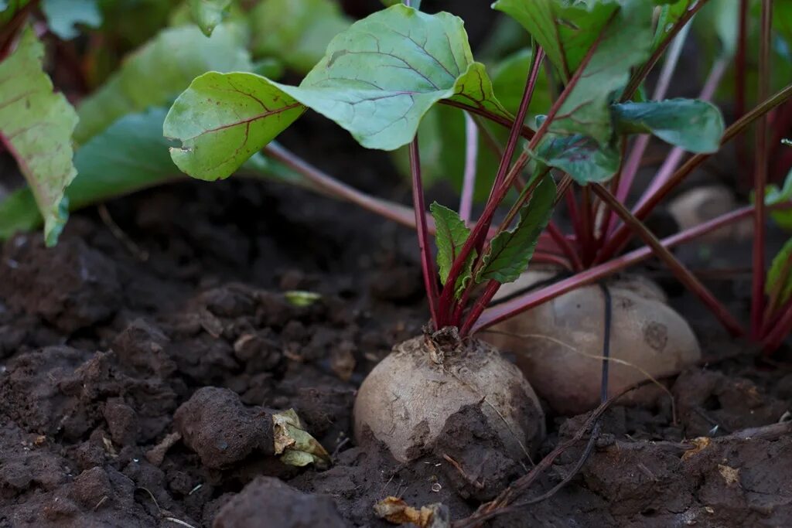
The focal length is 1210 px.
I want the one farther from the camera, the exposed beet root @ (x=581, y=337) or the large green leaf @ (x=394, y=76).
exposed beet root
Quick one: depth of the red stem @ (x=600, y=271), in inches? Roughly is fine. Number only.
20
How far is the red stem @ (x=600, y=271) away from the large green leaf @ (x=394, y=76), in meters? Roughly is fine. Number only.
0.14
